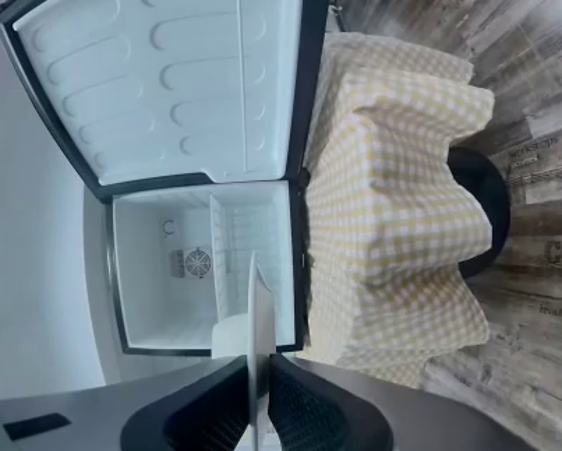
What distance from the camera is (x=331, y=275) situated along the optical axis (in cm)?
35.8

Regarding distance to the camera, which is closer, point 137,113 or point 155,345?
point 137,113

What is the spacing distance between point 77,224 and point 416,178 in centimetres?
195.3

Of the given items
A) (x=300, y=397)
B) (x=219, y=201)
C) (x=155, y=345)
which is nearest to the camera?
(x=300, y=397)

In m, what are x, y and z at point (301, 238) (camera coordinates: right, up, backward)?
(0.048, -0.028, -0.479)

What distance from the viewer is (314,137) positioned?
1.337ft

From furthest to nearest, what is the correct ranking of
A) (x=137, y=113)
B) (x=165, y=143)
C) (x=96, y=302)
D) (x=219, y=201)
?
(x=96, y=302) > (x=219, y=201) > (x=165, y=143) > (x=137, y=113)

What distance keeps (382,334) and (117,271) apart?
1.845 feet

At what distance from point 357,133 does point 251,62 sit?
176 mm

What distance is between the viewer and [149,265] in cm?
55.2

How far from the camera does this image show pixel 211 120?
0.325 meters

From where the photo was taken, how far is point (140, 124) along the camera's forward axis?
0.300 metres

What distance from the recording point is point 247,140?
1.196ft

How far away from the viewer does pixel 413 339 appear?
27.6cm

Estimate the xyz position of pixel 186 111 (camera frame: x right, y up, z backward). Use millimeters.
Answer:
(-146, 187, -303)

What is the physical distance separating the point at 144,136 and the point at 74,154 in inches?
5.91

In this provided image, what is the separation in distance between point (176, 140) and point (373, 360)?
1.804 ft

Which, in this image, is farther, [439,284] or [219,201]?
[219,201]

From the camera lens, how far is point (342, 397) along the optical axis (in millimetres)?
59

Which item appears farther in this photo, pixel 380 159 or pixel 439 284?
pixel 439 284

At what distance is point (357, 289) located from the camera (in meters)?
0.259

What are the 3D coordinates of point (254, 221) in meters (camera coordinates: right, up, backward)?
(-0.084, 0.014, -0.669)

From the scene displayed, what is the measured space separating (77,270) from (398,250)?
1.929 meters
